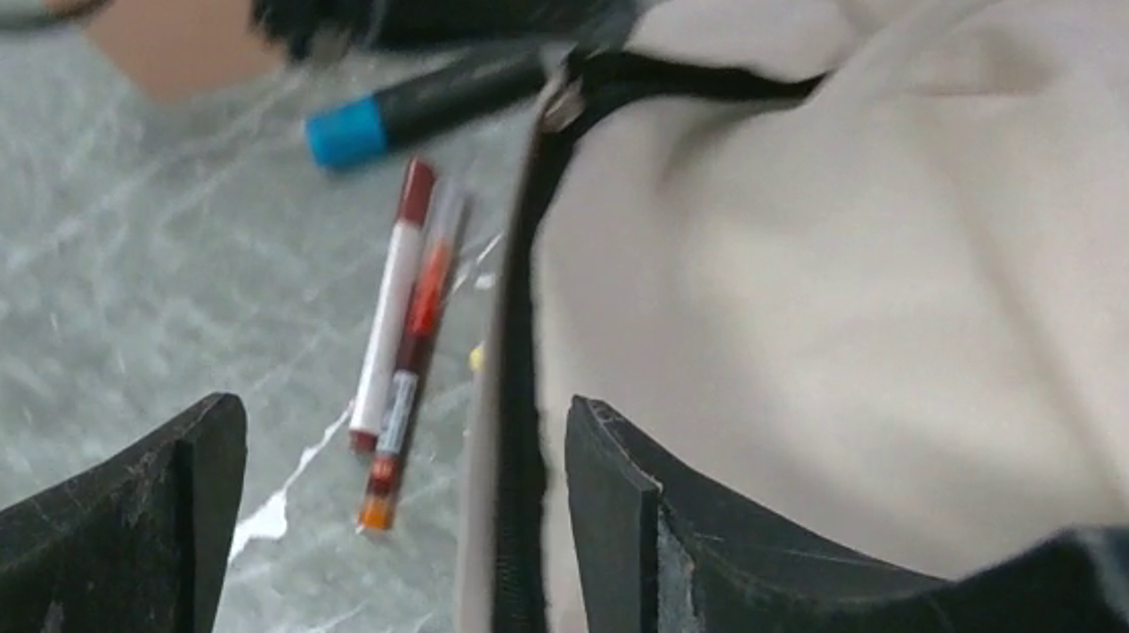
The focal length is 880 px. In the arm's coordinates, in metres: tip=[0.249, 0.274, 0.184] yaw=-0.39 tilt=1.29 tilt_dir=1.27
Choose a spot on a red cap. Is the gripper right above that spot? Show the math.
Red cap: pixel (419, 175)
Going straight down, the gripper lands at: (508, 505)
Gap right in the picture ~ -0.055 m
Gap up in the picture ~ 0.157 m
Picture right, in the arm's axes = (cos(yaw), sin(yaw)) = (cos(-0.39), sin(-0.39)) = (0.925, -0.380)
Picture up, in the arm's axes = (-sin(yaw), cos(yaw)) = (0.380, 0.925)
Move = gap right * picture right + gap up * picture up = -0.055 * (0.925, -0.380) + 0.157 * (0.380, 0.925) = (0.009, 0.166) m
Target = tip + move = (0.249, 0.274) + (0.009, 0.166) = (0.258, 0.440) m
Distance to move = sqrt(0.009**2 + 0.166**2) = 0.166 m
Lined up (within 0.02 m)? 0.166 >= 0.02, so no
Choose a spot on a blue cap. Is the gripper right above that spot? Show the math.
Blue cap: pixel (348, 132)
Going straight down, the gripper lands at: (508, 505)
Gap right in the picture ~ -0.084 m
Gap up in the picture ~ 0.178 m
Picture right, in the arm's axes = (cos(yaw), sin(yaw)) = (cos(-0.39), sin(-0.39)) = (0.925, -0.380)
Picture up, in the arm's axes = (-sin(yaw), cos(yaw)) = (0.380, 0.925)
Move = gap right * picture right + gap up * picture up = -0.084 * (0.925, -0.380) + 0.178 * (0.380, 0.925) = (-0.010, 0.197) m
Target = tip + move = (0.249, 0.274) + (-0.010, 0.197) = (0.239, 0.471) m
Distance to move = sqrt((-0.010)**2 + 0.197**2) = 0.197 m
Lined up (within 0.02 m)? 0.197 >= 0.02, so no
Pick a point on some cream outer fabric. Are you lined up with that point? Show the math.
Cream outer fabric: pixel (914, 291)
Going straight down, the gripper lands at: (508, 505)
Gap right in the picture ~ 0.109 m
Gap up in the picture ~ 0.062 m
Picture right, in the arm's axes = (cos(yaw), sin(yaw)) = (cos(-0.39), sin(-0.39)) = (0.925, -0.380)
Picture up, in the arm's axes = (-sin(yaw), cos(yaw)) = (0.380, 0.925)
Move = gap right * picture right + gap up * picture up = 0.109 * (0.925, -0.380) + 0.062 * (0.380, 0.925) = (0.124, 0.016) m
Target = tip + move = (0.249, 0.274) + (0.124, 0.016) = (0.373, 0.290) m
Distance to move = sqrt(0.124**2 + 0.016**2) = 0.125 m
Lined up (within 0.02 m)? 0.125 >= 0.02, so no
